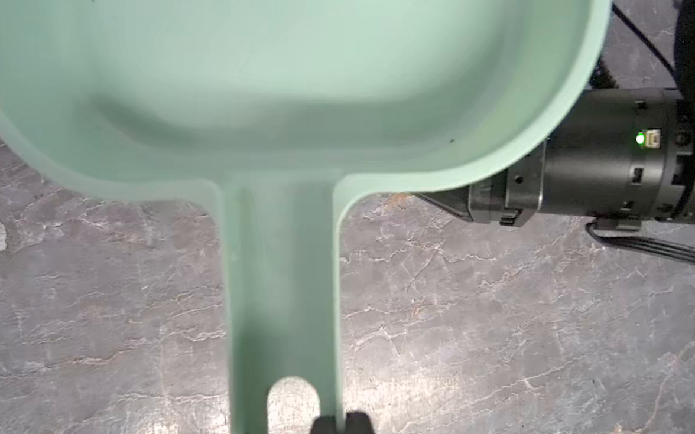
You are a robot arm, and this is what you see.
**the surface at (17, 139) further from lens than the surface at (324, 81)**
No

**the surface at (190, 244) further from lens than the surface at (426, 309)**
No

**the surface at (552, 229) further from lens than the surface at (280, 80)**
Yes

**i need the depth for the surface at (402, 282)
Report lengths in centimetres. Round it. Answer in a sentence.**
The surface at (402, 282) is at a depth of 33 centimeters.

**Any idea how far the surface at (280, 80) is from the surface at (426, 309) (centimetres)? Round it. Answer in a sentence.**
The surface at (280, 80) and the surface at (426, 309) sit about 27 centimeters from each other.

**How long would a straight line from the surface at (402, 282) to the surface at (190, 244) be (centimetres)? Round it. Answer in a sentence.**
The vector from the surface at (402, 282) to the surface at (190, 244) has a length of 17 centimeters.

